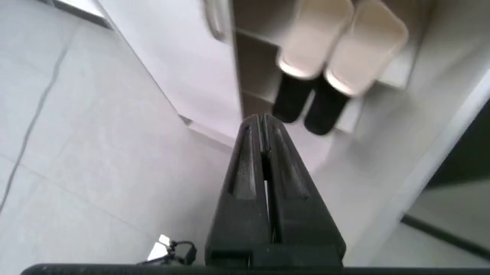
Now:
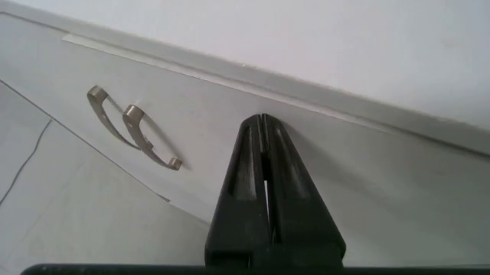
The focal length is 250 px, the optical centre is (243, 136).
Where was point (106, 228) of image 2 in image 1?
[129, 150]
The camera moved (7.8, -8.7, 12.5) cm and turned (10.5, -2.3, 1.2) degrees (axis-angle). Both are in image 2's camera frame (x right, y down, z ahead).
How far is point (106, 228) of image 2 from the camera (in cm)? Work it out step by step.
In image 1: (129, 150)
Lens distortion: small
Corrected for the turn = (129, 150) rotated by (-10.5, 2.3, -1.2) degrees = (139, 199)
Shift in x = 139 - 106 = 33 px
Pixels from centre = 139 - 243 = -104 px
Depth = (focal length * move right - pixels from centre * move ahead) / shift = (250 * 7.8 - (-104) * 12.5) / 33 = (1950 - (-1300)) / 33 = 3250 / 33 = 98.5 cm
